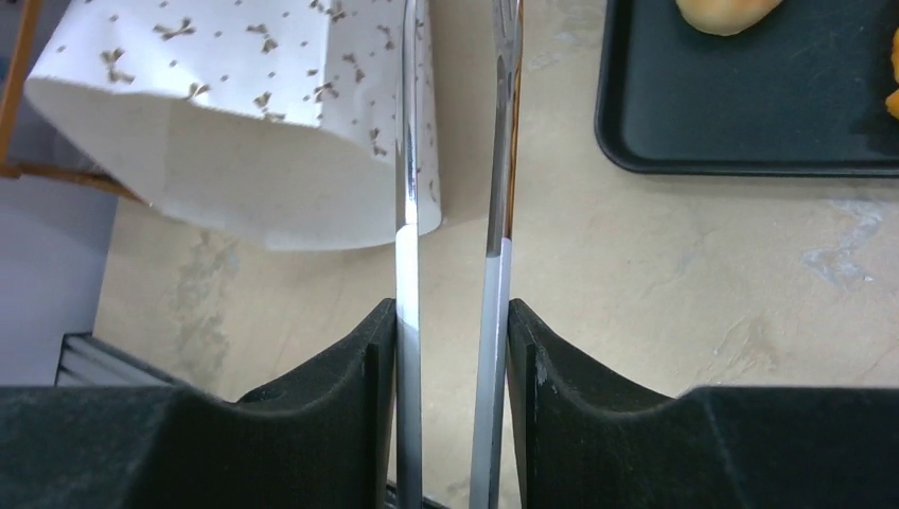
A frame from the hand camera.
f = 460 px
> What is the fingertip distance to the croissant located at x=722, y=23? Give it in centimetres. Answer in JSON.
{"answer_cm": 28}
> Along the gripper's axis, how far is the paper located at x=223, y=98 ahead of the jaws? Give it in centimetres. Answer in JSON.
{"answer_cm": 12}
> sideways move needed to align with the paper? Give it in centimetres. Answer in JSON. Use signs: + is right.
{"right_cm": -12}
